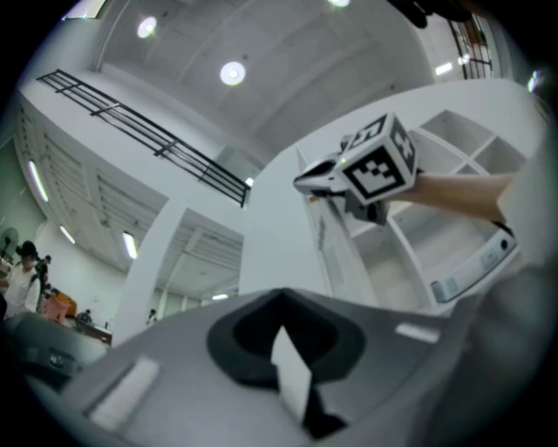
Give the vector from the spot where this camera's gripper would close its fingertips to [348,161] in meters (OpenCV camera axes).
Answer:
(0.065, -0.120, 0.015)

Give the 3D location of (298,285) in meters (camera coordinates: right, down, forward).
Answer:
(0.115, 0.393, 0.781)

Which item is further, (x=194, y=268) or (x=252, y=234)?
(x=194, y=268)

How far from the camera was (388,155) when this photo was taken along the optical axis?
9.6cm

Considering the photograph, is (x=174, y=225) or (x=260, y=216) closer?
(x=174, y=225)

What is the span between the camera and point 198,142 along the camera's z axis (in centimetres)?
256.7

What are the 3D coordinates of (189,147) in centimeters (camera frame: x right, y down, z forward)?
(-157.3, -131.4, 183.5)

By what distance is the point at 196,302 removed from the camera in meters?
5.294

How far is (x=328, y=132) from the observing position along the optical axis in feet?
4.541

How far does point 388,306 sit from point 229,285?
4.466 metres

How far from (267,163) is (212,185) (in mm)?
2377

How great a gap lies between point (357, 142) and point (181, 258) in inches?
125.13

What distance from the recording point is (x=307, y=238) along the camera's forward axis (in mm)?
905

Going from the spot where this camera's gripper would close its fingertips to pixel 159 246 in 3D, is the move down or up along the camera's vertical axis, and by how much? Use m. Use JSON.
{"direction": "down", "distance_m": 0.140}

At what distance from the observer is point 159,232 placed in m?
0.912

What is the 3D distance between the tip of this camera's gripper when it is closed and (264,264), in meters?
1.064

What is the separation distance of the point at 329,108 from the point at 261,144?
2629 millimetres

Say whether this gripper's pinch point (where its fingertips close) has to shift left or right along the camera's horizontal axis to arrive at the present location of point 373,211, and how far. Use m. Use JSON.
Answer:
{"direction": "right", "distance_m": 0.154}

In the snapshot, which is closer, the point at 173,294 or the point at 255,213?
the point at 255,213

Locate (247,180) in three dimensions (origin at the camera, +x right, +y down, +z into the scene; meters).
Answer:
(-1.284, -1.682, 4.881)

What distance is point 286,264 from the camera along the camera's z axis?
0.941m

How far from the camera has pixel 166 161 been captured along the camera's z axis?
143.6 centimetres

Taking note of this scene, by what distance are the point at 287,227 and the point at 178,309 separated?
6970 mm

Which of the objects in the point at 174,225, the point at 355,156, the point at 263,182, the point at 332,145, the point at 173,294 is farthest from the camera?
the point at 173,294

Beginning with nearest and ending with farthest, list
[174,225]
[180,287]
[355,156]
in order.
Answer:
[355,156], [174,225], [180,287]

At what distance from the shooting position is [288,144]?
4.379 meters

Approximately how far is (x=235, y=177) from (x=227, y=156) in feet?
8.076
